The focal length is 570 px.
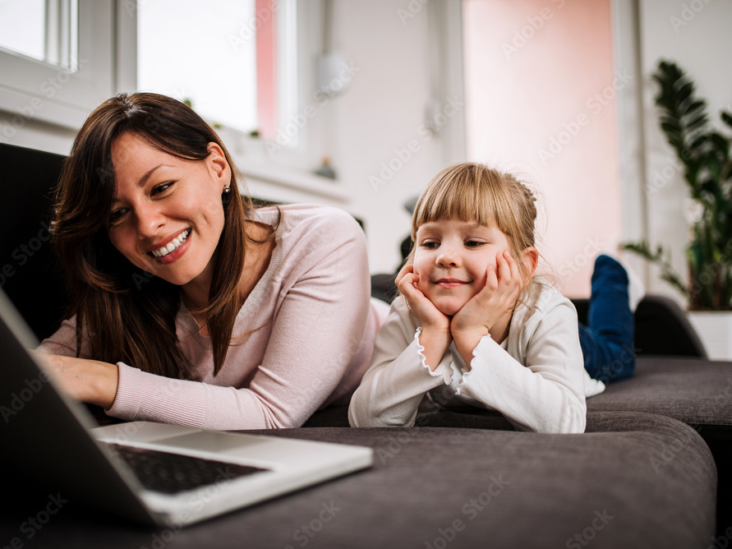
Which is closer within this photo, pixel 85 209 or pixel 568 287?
pixel 85 209

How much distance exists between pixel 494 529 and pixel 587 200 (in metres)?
3.49

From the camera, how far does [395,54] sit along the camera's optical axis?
3232 mm

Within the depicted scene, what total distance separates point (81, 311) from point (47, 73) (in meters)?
0.70

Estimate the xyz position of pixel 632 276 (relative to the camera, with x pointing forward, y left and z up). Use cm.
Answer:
(191, -88, -1)

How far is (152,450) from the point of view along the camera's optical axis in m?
0.53

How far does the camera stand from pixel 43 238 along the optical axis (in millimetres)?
1023

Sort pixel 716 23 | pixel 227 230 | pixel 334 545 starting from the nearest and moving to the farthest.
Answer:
pixel 334 545, pixel 227 230, pixel 716 23

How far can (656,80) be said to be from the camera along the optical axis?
3366 millimetres

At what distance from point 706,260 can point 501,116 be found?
151 centimetres

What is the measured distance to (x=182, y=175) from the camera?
90 cm

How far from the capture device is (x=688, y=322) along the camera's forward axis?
6.21 ft

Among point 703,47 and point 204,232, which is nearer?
point 204,232

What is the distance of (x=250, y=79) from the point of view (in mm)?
2383

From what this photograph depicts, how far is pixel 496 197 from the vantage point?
36.4 inches

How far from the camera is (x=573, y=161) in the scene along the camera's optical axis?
3.57 metres

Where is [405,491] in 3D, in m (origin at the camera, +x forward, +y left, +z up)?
(0.42, -0.03, -0.16)

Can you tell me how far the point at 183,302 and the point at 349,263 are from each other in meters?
0.33

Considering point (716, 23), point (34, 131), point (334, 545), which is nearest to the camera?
point (334, 545)

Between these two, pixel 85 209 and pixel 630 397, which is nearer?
pixel 85 209

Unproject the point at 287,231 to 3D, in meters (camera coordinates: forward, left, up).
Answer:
(1.06, 0.15, 0.08)

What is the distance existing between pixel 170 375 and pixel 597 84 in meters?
3.39

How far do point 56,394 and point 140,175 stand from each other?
1.89 ft
